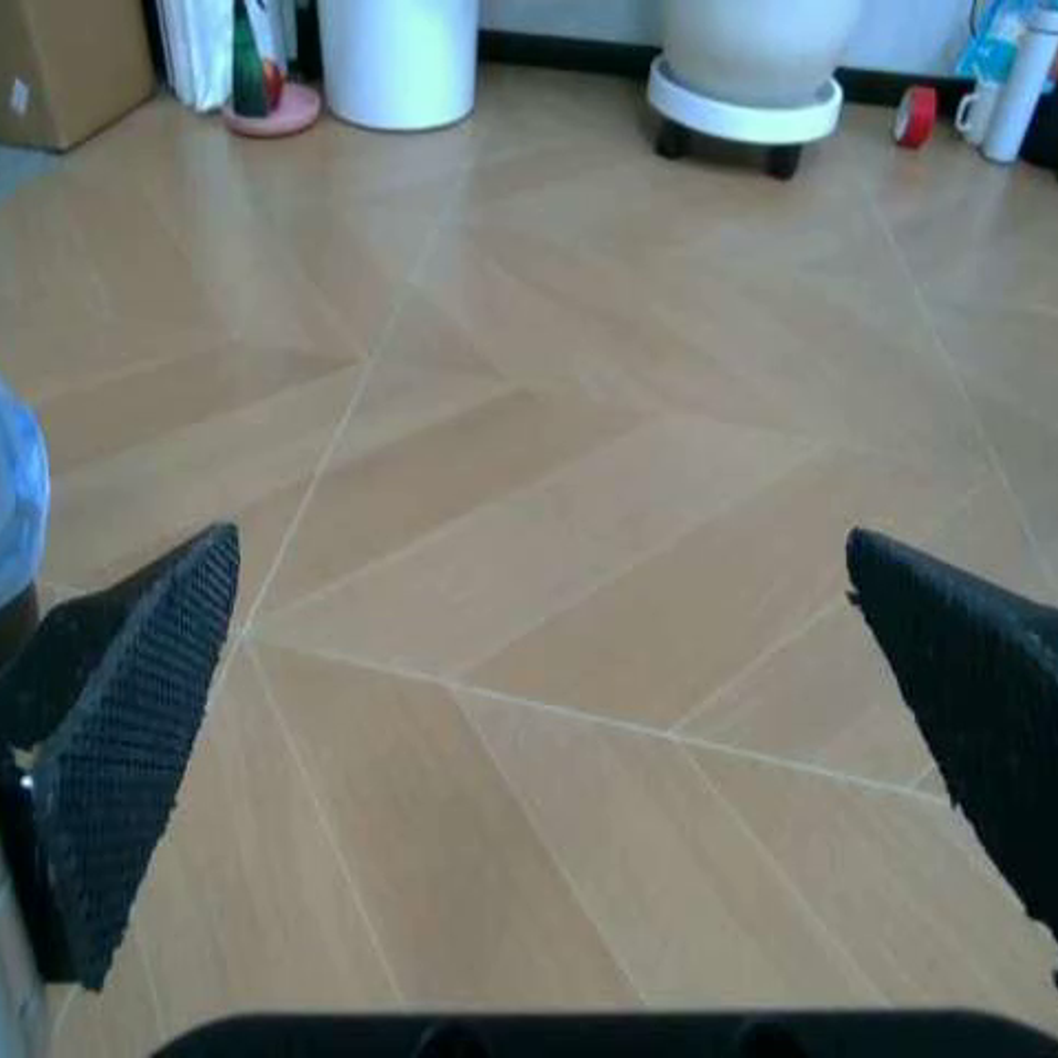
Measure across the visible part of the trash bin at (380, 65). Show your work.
Physical size ≈ 32.6 cm
Opposite edges: (325, 65), (474, 65)
Size in the image = 474 - 325 = 149 px
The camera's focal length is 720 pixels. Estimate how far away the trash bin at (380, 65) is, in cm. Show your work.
Distance = focal length × physical size / size in the image = 720 × 32.6 / 149 = 157.5 cm
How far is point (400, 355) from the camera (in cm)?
99.2
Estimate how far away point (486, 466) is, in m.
0.848
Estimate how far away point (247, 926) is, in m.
0.517
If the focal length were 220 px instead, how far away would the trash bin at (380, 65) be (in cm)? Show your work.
Distance = focal length × physical size / size in the image = 220 × 32.6 / 149 = 48.1 cm
